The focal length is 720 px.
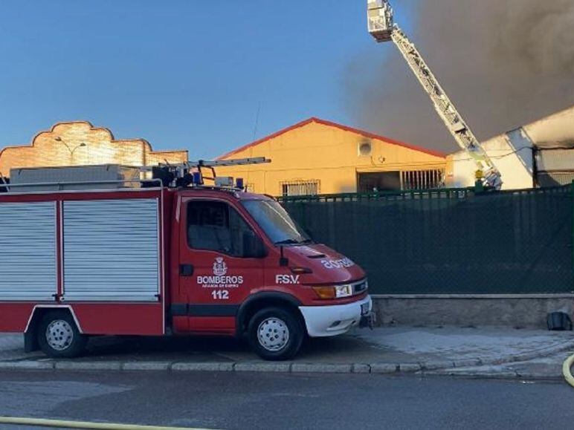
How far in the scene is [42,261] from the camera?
9.99 meters

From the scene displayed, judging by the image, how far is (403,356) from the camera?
9.01 metres

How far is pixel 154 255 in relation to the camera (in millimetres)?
9554

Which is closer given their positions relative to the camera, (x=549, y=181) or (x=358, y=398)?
(x=358, y=398)

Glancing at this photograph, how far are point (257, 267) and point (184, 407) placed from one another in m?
2.46

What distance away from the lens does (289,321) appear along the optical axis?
29.5 ft

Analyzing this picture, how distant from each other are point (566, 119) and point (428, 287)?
2326 centimetres

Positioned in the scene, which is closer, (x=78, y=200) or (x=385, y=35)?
(x=78, y=200)

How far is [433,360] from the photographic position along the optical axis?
8.69 metres

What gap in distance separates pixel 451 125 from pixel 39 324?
24.2 metres

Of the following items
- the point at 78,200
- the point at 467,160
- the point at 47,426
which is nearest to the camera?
the point at 47,426

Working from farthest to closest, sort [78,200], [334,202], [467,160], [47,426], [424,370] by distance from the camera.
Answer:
[467,160] > [334,202] > [78,200] > [424,370] > [47,426]

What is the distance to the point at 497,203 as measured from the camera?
11.0 m

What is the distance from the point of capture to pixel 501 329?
1064 centimetres

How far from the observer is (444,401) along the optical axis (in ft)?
22.8

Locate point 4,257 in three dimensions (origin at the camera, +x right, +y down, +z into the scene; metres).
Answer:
(-3.93, 0.59, 10.15)

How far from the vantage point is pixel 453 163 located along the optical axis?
30946 mm

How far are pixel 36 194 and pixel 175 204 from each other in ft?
6.71

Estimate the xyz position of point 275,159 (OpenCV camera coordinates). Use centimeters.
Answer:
(-54, -262, 3371)

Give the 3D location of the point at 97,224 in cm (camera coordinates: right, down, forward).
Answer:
(-257, 13, 984)

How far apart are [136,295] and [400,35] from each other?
2596cm

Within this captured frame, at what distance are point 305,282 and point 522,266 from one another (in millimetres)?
3856

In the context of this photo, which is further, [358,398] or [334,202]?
[334,202]
